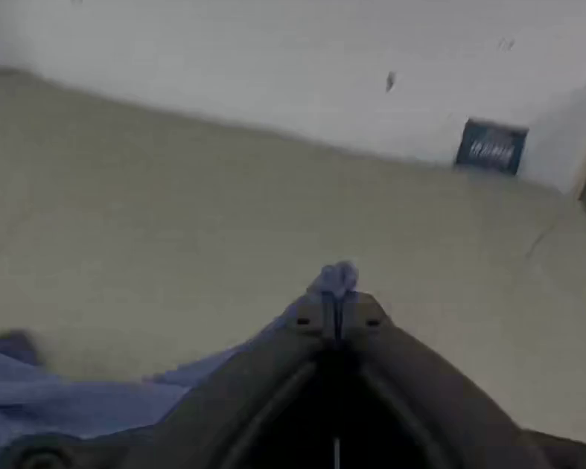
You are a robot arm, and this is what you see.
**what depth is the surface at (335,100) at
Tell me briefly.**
41.8 in, roughly.

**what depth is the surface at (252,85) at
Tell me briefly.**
It's 43.1 in away.

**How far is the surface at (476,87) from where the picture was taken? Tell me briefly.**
It's roughly 37.3 in from the lens.

